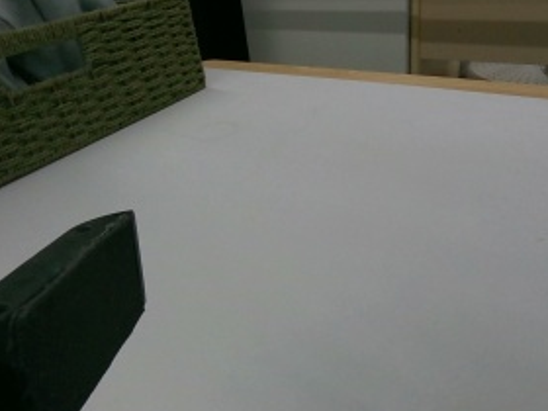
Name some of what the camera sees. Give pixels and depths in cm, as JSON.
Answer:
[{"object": "basket", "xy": [42, 110], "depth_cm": 41.3}]

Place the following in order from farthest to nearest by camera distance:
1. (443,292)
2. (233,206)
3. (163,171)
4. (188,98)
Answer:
(188,98), (163,171), (233,206), (443,292)

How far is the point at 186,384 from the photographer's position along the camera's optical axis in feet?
0.650

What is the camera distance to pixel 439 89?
44.3 cm

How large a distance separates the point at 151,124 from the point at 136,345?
0.314 m

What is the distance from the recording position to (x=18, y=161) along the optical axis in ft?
1.337

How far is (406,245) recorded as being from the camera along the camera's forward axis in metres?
0.249

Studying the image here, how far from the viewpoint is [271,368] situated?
0.197 m

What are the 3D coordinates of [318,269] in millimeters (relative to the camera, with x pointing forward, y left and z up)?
(245, -26, -37)

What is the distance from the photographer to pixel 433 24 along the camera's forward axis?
139.6 centimetres

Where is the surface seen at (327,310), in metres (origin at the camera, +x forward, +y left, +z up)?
(0.220, -0.028, -0.054)

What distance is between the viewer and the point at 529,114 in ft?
1.189

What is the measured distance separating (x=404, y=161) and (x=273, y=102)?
7.90 inches

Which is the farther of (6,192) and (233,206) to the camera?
(6,192)

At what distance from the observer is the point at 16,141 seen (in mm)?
403

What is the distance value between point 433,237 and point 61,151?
1.198 feet

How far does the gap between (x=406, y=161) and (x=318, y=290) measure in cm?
15.1

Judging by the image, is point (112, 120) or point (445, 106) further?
point (112, 120)
